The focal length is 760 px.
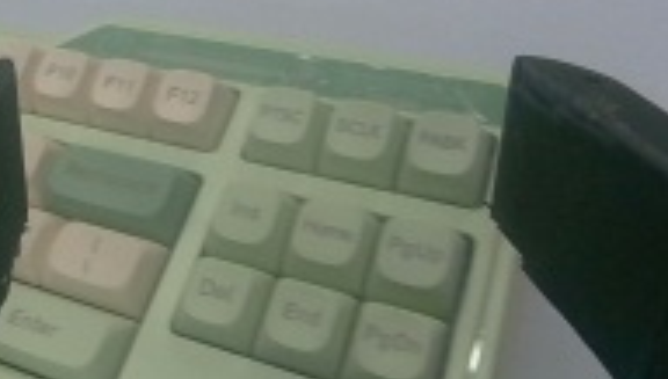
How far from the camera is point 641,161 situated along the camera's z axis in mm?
83

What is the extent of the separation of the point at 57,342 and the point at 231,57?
0.088 meters

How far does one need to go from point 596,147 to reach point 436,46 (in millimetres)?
158

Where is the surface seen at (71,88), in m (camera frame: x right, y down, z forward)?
(-0.070, -0.027, 0.193)

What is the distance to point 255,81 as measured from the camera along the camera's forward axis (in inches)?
7.78

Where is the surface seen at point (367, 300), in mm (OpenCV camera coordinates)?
(6, 23, 164)

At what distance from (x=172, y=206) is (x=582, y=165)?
10.7 centimetres

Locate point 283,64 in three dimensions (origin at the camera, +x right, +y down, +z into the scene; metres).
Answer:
(-0.014, -0.033, 0.200)

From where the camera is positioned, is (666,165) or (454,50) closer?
(666,165)

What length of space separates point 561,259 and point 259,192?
89mm

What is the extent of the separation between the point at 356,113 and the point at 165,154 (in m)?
0.049

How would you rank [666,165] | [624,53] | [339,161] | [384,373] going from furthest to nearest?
1. [624,53]
2. [339,161]
3. [384,373]
4. [666,165]

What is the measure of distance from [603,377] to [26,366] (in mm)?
129

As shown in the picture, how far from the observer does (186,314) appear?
164 millimetres

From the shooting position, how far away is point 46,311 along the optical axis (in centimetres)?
16.6

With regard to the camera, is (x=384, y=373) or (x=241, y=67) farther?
(x=241, y=67)

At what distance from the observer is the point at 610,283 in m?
0.089

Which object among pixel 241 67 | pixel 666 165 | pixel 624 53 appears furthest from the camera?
pixel 624 53

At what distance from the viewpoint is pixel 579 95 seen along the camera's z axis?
0.096 metres

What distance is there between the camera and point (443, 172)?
172 mm

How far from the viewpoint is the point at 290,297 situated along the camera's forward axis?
162mm

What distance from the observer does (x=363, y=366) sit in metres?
0.156

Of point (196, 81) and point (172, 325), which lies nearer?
point (172, 325)
